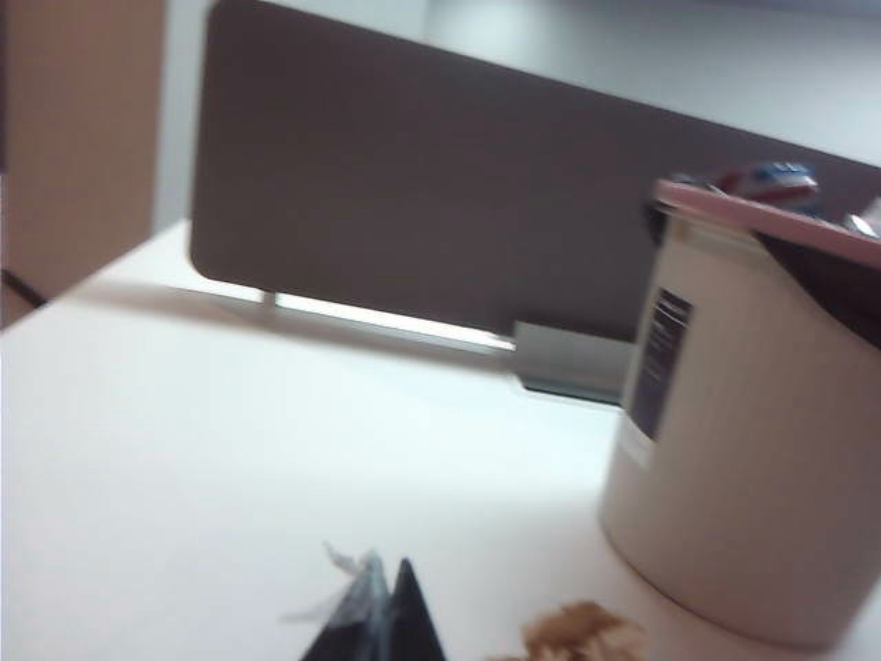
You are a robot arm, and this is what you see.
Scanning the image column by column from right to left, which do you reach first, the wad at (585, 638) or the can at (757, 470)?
the can
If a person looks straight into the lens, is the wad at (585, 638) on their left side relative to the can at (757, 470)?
no
